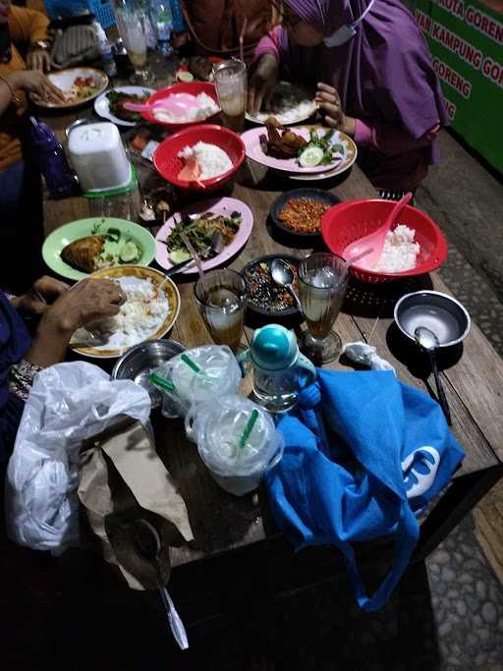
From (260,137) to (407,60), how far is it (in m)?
0.88

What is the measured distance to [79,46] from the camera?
317 centimetres

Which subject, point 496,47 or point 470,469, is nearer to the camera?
point 470,469

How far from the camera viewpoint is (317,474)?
3.98 feet

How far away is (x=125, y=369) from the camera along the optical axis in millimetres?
1571

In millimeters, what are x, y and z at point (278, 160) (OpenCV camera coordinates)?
(138, -895, 2361)

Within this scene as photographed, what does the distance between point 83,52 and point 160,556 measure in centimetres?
333

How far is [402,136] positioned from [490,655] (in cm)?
272

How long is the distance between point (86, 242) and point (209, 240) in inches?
21.8

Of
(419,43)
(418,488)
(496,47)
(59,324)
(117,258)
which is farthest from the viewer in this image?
(496,47)

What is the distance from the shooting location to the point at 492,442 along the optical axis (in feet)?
4.70

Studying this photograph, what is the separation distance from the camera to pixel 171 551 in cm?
128

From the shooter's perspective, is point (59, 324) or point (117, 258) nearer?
point (59, 324)

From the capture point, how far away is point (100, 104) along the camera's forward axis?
2.89 m

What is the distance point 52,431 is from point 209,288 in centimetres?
71

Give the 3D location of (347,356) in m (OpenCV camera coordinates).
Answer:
(0.34, 0.07, 1.64)

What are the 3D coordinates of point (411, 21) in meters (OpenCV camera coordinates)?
(0.89, -1.76, 2.58)

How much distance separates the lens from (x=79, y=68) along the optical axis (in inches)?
124

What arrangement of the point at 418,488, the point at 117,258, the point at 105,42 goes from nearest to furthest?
the point at 418,488, the point at 117,258, the point at 105,42

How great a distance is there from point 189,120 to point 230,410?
2.01 m

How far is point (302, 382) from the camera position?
143cm

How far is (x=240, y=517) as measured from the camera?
52.1 inches

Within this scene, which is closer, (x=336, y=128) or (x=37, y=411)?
(x=37, y=411)
